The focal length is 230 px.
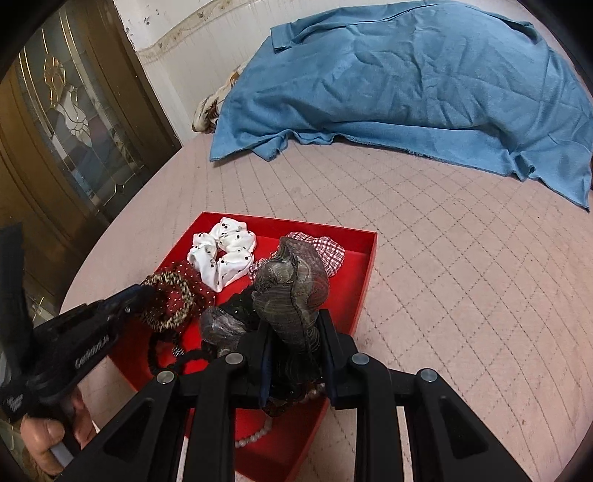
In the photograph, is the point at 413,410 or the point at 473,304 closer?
the point at 413,410

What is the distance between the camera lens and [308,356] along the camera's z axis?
92mm

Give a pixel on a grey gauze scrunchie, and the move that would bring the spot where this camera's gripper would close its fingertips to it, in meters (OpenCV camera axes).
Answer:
[292, 285], offset (-0.001, -0.024, -0.031)

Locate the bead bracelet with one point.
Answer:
[256, 437]

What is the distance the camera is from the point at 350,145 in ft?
1.323

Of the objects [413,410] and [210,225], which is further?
[210,225]

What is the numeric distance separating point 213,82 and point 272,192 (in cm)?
81.8

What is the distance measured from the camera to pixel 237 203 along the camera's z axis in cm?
35.8

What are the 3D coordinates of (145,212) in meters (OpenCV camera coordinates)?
(-0.354, -0.105, 0.457)

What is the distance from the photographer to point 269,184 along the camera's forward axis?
1.220ft

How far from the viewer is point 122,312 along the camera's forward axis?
0.138m

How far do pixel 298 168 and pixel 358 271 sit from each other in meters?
0.242

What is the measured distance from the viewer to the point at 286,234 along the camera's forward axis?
0.853 ft

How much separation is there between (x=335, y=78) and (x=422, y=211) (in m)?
0.319

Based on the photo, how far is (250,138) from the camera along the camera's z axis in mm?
488

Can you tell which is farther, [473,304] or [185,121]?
[185,121]

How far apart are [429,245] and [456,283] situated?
5.5cm

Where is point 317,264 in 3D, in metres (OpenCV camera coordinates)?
(0.012, 0.004, 0.109)

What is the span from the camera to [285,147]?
445 mm
